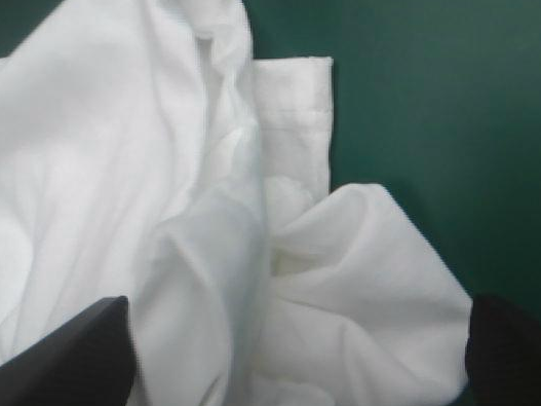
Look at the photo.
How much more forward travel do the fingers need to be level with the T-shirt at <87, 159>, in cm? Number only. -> 6.5
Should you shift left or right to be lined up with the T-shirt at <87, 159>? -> left
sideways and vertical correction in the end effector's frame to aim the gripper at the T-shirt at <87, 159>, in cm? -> left by 7.1, then up by 2.4
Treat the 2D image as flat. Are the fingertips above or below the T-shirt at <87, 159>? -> below
